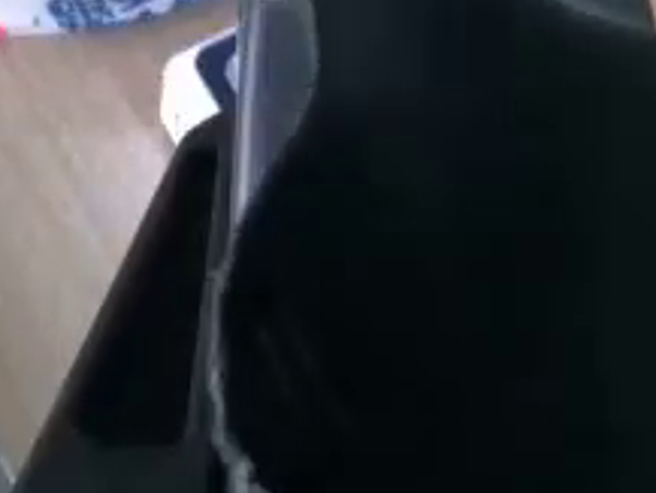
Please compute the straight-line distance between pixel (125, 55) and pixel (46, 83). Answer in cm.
4.6cm.
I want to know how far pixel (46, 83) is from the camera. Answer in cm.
52.9cm.
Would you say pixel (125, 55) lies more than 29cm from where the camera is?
Yes.
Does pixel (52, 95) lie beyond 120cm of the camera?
No.
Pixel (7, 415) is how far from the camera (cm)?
44.9cm.
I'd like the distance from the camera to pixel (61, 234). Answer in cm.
49.2cm.
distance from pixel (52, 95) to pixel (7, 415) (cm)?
17.6cm.
